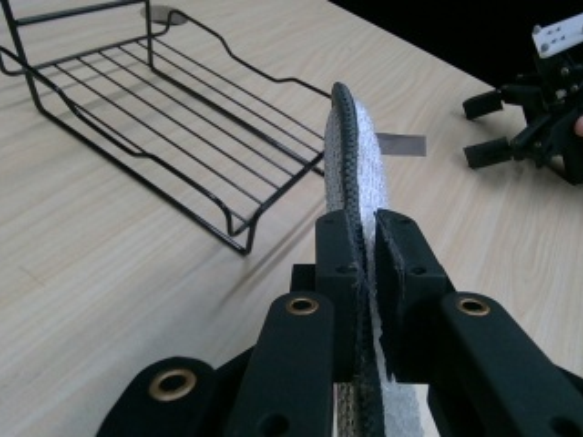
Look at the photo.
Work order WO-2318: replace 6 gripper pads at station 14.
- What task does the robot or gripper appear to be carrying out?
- It seems to be picking up or moving a flat, fabric-like item with a dark stitched edge, perhaps a slipper, near a wire rack.
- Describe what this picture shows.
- A black gripper holds a flat grey-white fabric-like item with a dark edge above a light wood-grain table, with a black wire rack on the left and another black gripper-like device at the upper right.
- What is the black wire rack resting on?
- The black wire rack is resting on a light wood-grain tabletop.
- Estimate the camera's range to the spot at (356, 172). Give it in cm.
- 12.9 cm
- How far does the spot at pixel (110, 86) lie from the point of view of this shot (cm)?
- 34.7 cm
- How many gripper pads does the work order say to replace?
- 6 gripper pads
